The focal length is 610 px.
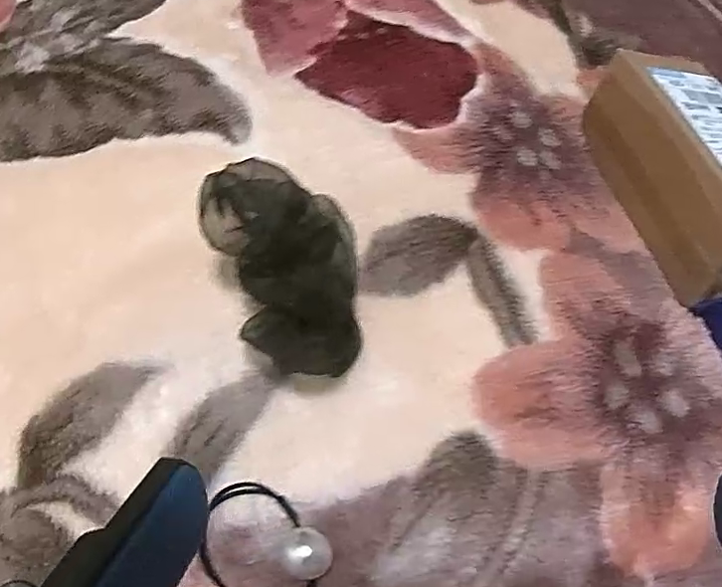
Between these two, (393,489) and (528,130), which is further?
(528,130)

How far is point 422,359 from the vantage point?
0.310m

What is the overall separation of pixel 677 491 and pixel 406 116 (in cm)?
28.5

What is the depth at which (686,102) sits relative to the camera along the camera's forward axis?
0.350 m

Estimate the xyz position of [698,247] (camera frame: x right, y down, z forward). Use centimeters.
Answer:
(20.2, -2.8, 33.0)

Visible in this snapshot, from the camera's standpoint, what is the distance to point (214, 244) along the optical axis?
27.4cm

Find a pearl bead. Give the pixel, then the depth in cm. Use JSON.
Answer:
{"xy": [307, 553], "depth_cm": 24.9}

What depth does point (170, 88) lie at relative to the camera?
403 mm

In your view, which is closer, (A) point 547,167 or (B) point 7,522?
(B) point 7,522

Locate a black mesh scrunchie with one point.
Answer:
(282, 267)

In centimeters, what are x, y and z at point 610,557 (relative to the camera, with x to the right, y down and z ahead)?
(11.5, 12.8, 25.7)

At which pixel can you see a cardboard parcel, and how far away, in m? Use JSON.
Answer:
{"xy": [703, 167], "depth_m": 0.319}

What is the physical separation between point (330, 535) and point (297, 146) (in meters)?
0.227

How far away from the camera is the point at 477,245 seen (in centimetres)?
34.8

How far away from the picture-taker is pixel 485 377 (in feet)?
0.996

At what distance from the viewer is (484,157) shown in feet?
1.279

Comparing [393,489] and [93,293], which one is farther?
[93,293]

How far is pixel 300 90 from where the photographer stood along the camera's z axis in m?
0.399

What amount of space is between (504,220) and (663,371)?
0.429ft

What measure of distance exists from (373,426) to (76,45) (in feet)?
1.292
